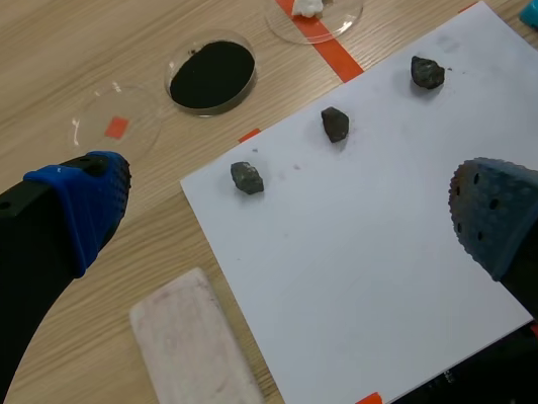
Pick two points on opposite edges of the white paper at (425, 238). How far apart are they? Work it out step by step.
Actual size ≈ 21.3 cm
Opposite edges: (338, 87), (487, 345)
Size in pixels = √((487 - 338)² + (345 - 87)²) = 298 px
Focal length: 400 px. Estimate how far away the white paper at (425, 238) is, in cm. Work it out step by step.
Distance from the camera = focal length × actual size / size in pixels = 400 × 21.3 / 298 = 28.6 cm
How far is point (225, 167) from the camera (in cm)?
33.3
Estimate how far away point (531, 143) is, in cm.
28.3
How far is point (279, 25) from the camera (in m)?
0.379
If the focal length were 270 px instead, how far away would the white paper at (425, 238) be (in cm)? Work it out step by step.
Distance from the camera = focal length × actual size / size in pixels = 270 × 21.3 / 298 = 19.3 cm
